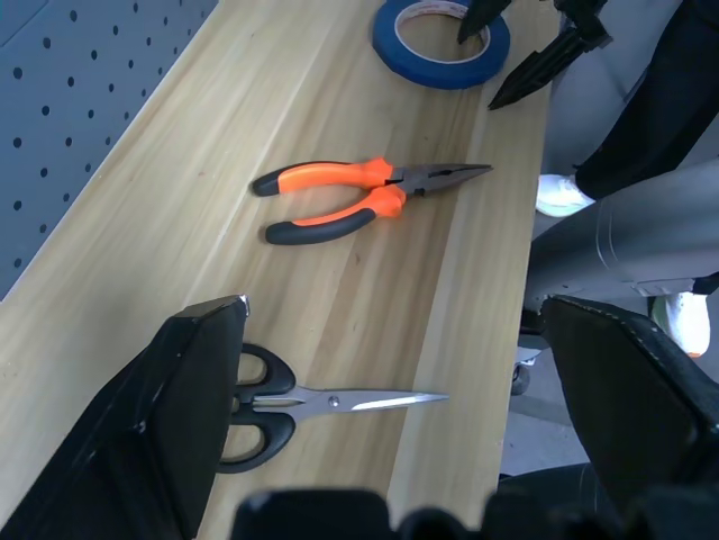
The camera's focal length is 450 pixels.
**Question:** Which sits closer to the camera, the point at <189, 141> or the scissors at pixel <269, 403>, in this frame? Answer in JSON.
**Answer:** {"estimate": "scissors at pixel <269, 403>"}

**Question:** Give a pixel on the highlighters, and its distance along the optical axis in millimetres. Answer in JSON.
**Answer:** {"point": null, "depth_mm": null}

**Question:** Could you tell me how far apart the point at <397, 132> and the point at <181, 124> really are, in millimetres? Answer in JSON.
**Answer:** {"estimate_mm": 154}

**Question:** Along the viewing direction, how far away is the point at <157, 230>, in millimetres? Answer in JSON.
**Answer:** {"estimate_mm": 273}

